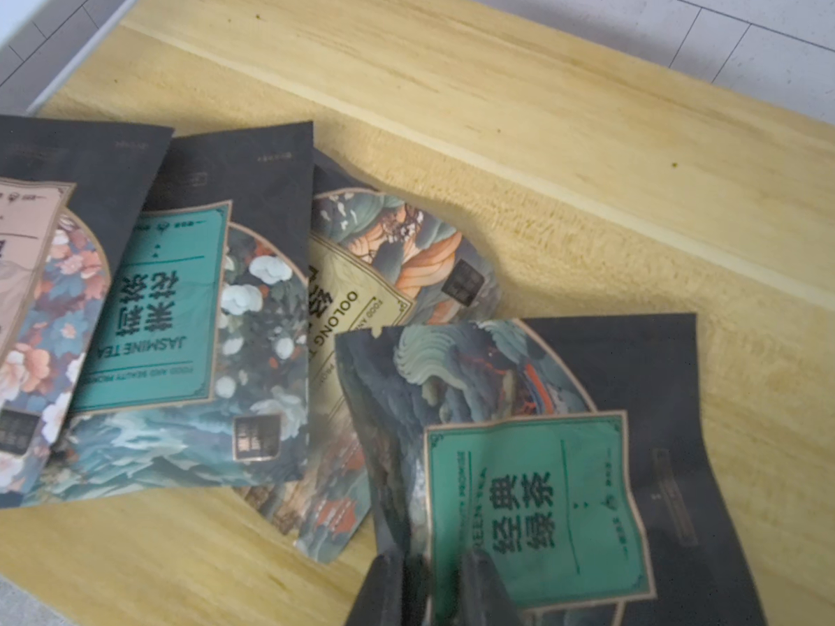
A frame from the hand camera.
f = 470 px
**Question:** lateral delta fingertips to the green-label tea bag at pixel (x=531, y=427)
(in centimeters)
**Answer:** 2.1 cm to the right, approximately.

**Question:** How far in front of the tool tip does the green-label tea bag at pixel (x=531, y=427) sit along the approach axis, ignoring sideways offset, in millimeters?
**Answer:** The green-label tea bag at pixel (x=531, y=427): 19 mm.

